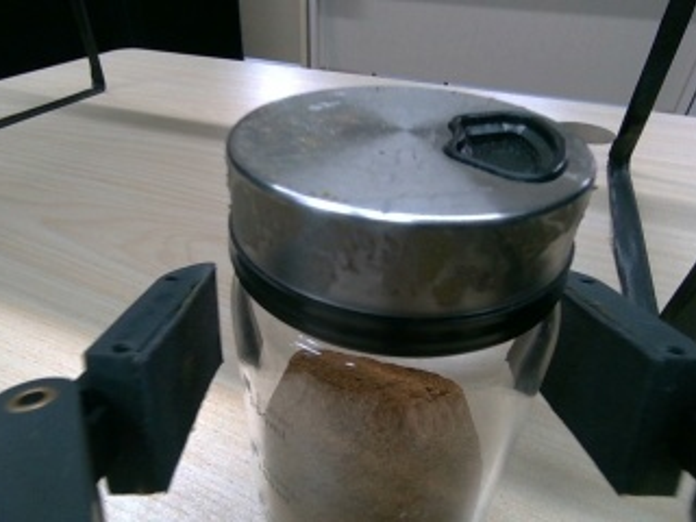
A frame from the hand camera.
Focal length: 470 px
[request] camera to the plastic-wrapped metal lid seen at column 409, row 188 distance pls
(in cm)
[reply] The plastic-wrapped metal lid seen at column 409, row 188 sits about 5.1 cm away.
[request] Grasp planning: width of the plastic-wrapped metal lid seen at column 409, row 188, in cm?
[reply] Close to 4.0 cm.
